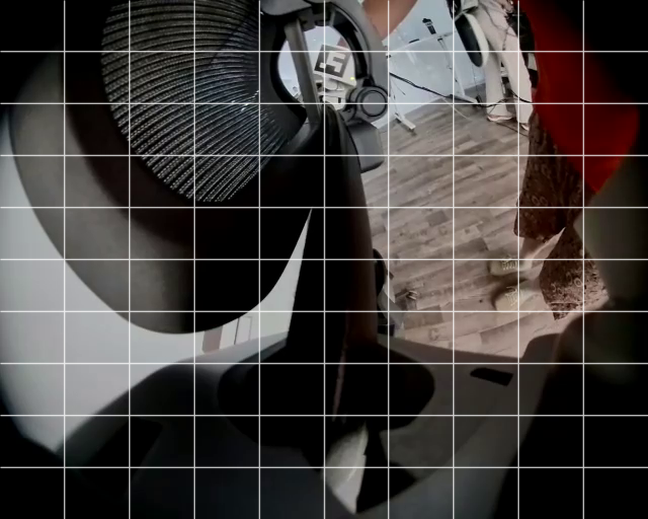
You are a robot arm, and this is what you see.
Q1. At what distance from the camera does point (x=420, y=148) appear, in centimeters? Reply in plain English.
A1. 123 cm from the camera.

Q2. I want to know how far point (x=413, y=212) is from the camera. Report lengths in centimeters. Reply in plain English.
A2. I'd say 108 cm.

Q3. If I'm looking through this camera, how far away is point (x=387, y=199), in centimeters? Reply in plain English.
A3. Its depth is about 129 cm.

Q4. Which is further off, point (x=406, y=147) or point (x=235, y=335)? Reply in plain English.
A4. The farther one is point (x=406, y=147).

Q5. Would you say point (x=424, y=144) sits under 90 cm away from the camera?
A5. No.

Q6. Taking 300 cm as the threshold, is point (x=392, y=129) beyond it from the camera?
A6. No.

